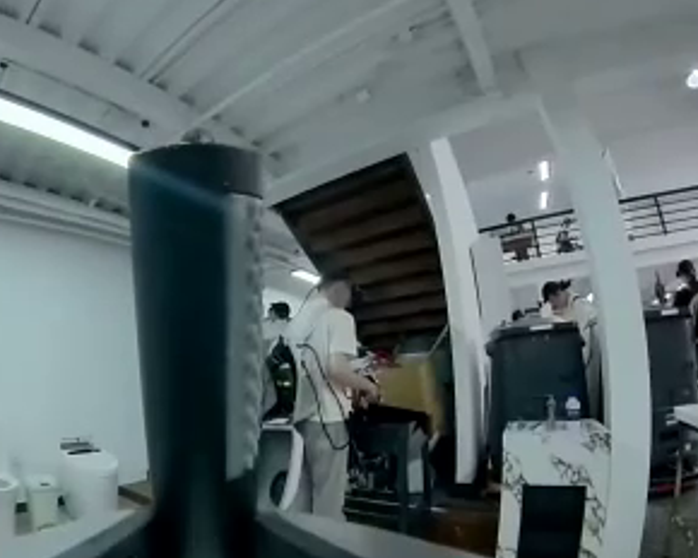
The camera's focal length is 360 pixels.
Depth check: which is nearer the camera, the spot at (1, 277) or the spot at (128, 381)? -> spot at (1, 277)
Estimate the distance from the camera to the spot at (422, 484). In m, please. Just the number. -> 2.35
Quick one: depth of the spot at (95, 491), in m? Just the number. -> 2.14
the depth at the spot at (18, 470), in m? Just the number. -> 2.00
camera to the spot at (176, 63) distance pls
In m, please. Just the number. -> 2.08
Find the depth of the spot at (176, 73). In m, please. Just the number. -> 2.16
